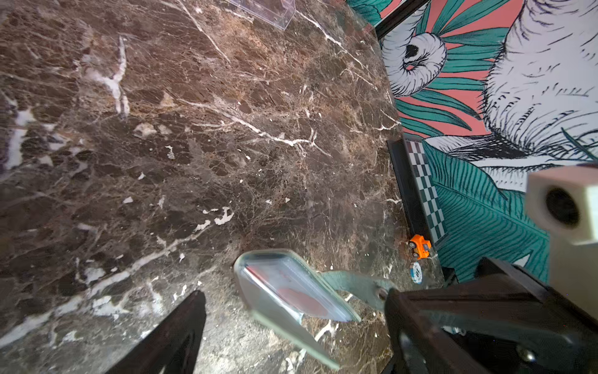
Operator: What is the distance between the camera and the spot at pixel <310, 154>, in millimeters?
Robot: 318 mm
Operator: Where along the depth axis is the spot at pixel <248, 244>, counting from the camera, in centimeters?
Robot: 22.2 cm
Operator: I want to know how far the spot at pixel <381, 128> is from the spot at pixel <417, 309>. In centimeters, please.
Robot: 48.3 cm
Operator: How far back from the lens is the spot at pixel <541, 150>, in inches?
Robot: 18.2 in
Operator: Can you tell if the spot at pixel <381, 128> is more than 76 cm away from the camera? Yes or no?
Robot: No
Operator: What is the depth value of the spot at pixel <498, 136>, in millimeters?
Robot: 512 mm
